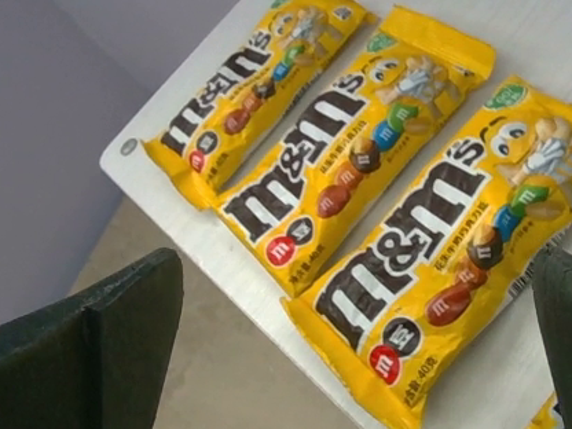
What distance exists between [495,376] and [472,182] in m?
0.061

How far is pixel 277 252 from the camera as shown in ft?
0.748

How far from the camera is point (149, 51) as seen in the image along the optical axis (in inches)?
36.30

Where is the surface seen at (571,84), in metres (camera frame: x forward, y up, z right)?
(0.211, 0.049, 0.107)

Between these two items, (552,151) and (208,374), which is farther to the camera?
(208,374)

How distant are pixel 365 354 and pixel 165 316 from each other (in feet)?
0.242

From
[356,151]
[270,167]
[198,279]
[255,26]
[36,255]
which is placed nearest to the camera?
[356,151]

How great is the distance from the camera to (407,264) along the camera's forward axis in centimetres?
19.3

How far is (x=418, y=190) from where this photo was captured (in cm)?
20.6

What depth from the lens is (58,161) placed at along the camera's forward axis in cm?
95.5

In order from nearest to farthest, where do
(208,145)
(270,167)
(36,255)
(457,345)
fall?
1. (457,345)
2. (270,167)
3. (208,145)
4. (36,255)

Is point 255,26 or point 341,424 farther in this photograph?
point 341,424

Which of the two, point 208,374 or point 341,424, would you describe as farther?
point 208,374

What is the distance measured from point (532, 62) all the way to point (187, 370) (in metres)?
0.597

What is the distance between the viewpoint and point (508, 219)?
0.577ft

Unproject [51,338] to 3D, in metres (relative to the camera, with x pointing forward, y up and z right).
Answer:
(0.094, -0.018, -0.034)

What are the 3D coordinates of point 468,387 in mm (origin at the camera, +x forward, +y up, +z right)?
(179, -53, 56)

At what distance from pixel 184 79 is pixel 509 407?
27.2cm

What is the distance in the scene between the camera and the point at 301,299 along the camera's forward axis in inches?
8.51

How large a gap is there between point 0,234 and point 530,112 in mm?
864

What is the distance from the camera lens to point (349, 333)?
0.193 metres

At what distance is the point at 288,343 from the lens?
22.6 centimetres

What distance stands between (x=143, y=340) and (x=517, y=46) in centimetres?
19.0
